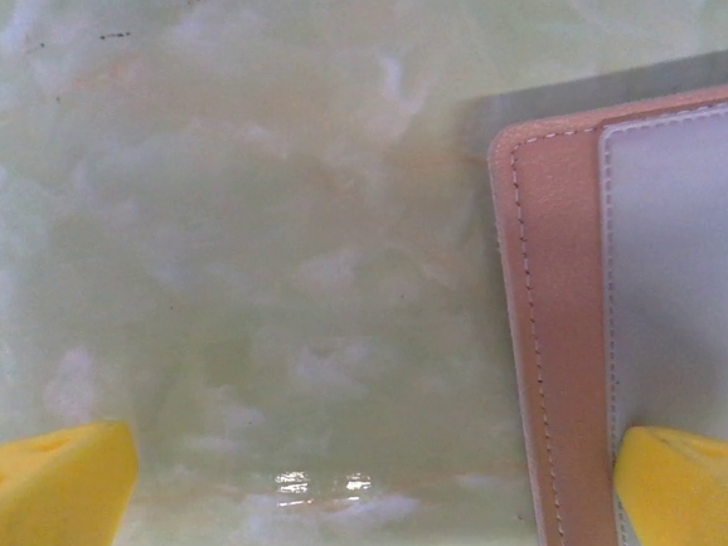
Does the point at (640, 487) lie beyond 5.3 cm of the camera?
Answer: Yes
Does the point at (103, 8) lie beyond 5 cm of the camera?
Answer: Yes
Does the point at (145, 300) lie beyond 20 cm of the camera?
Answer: No
